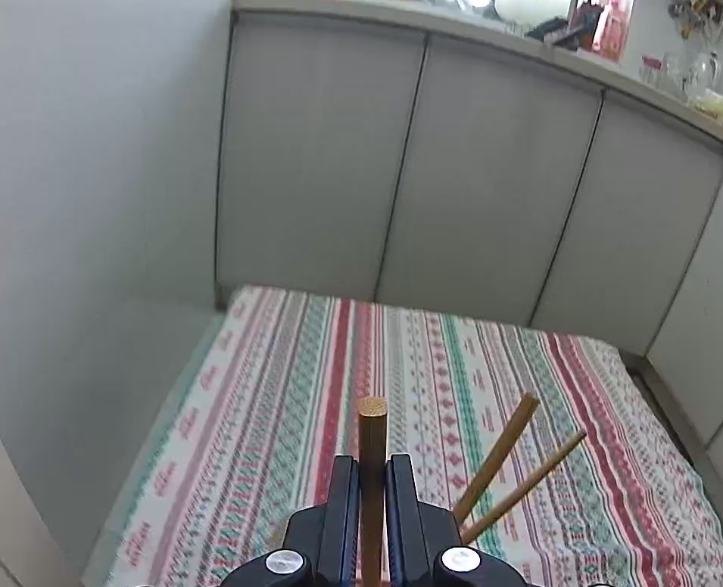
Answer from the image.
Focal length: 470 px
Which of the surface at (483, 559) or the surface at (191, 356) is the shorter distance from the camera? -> The surface at (483, 559).
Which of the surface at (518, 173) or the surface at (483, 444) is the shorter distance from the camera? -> The surface at (483, 444).
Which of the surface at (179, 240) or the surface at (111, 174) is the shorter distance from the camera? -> The surface at (111, 174).
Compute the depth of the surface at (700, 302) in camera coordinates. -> 96.7 centimetres.
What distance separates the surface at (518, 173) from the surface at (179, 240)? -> 72.4 centimetres.
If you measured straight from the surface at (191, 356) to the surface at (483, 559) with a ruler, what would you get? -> 103.2 centimetres.
